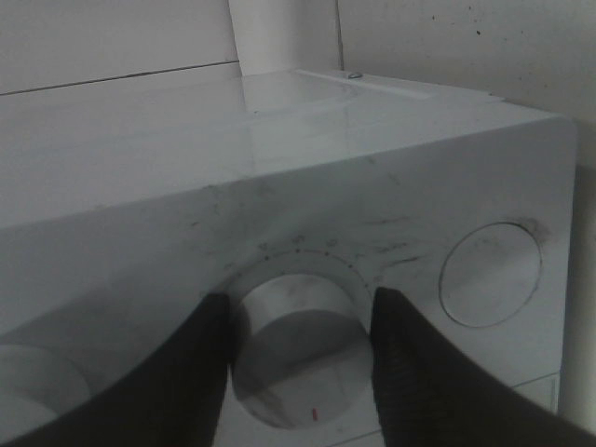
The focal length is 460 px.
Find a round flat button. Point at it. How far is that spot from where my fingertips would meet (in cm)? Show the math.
Where the fingertips would meet: at (298, 326), depth ≈ 12.0 cm
Round flat button: at (489, 274), depth ≈ 14.4 cm
Ahead = object depth - fingertip depth = 14.4 - 12.0 = 2.4 cm
Right of the fingertips ≈ 5.9 cm
Down from the fingertips ≈ -1.0 cm
Total distance = sqrt(ahead^2 + right^2 + down^2) = sqrt(2.4^2 + 5.9^2 + (-1.0)^2) = 6.4 cm
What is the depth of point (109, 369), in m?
0.123
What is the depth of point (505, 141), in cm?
13.3
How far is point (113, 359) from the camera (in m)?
0.122
